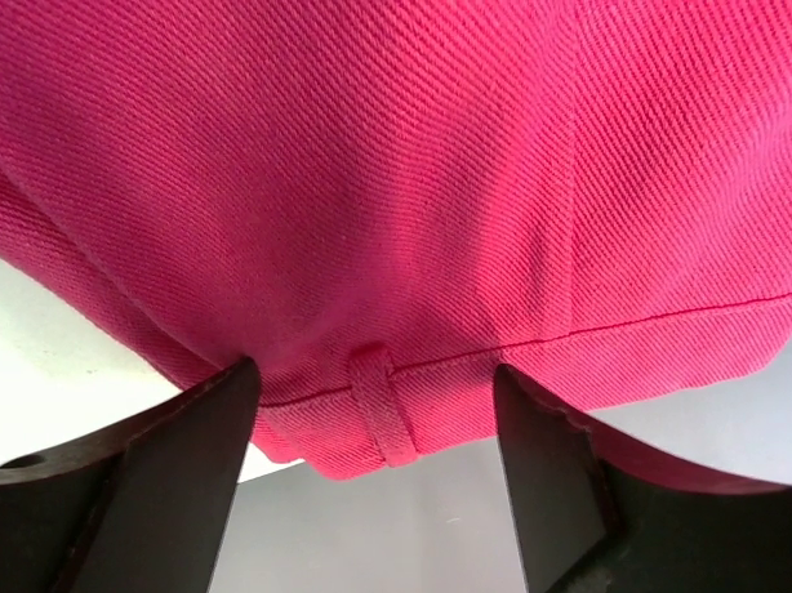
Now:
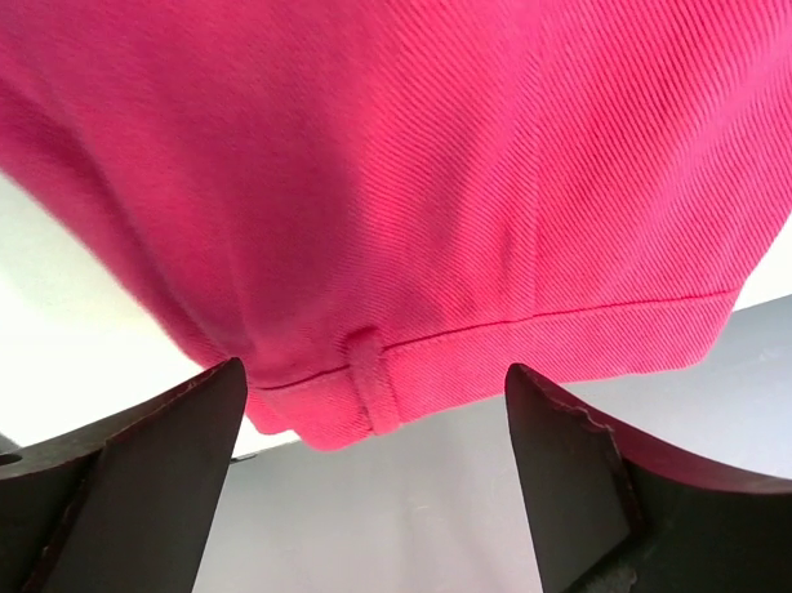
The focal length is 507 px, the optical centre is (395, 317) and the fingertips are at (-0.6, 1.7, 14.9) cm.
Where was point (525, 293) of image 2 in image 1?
[560, 308]
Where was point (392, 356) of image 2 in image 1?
[405, 379]
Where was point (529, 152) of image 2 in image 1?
[563, 143]
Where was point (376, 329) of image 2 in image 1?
[384, 347]
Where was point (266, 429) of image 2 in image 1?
[276, 457]
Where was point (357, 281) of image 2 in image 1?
[363, 295]
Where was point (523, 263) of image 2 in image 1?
[557, 275]
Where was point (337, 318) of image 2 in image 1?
[341, 334]
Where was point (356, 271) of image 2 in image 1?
[362, 284]
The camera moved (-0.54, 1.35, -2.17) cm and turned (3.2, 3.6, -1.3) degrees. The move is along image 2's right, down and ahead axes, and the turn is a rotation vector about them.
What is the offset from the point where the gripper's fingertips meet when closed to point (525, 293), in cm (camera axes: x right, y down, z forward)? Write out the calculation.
In image 1: (560, 308)
Lens distortion: small
With the camera's turn undone = (560, 308) rotated by (-3.2, -3.6, 1.3) degrees = (525, 340)
Disparity in y = 340 − 293 = 47 px
Pixels from centre = 340 − 317 = 23 px
Depth = (focal length × move down − pixels from centre × move ahead) / disparity = (507 × 1.35 − 23 × (-2.17)) / 47 = (684.45 − (-49.91)) / 47 = 734.36 / 47 = 15.6 cm
Right of the camera = (x − centre x) × depth / focal length = (525 − 395) × 15.6 / 507 = 4.0 cm
Down from the camera = (y − centre y) × depth / focal length = (293 − 317) × 15.6 / 507 = -0.7 cm
From the fingertips = (right, down, depth) − fingertips = (4.0, -0.7, 15.6) − (-0.6, 1.7, 14.9) = (4.6, -2.4, 0.7) cm
Would closing now pinch that exact spot? no
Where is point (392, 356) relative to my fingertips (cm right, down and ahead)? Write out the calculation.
In image 1: (405, 379)
Lens distortion: small
With the camera's turn undone = (405, 379) rotated by (-3.2, -3.6, 1.3) degrees = (371, 408)
Disparity in y = 408 − 356 = 52 px
Pixels from centre = 408 − 317 = 91 px
Depth = (focal length × move down − pixels from centre × move ahead) / disparity = (507 × 1.35 − 91 × (-2.17)) / 52 = (684.45 − (-197.47)) / 52 = 881.92 / 52 = 17.0 cm
Right of the camera = (x − centre x) × depth / focal length = (392 − 395) × 17.0 / 507 = -0.1 cm
Down from the camera = (y − centre y) × depth / focal length = (356 − 317) × 17.0 / 507 = 1.3 cm
From the fingertips = (right, down, depth) − fingertips = (-0.1, 1.3, 17.0) − (-0.6, 1.7, 14.9) = (0.5, -0.4, 2.1) cm
Would closing now pinch that exact spot? no
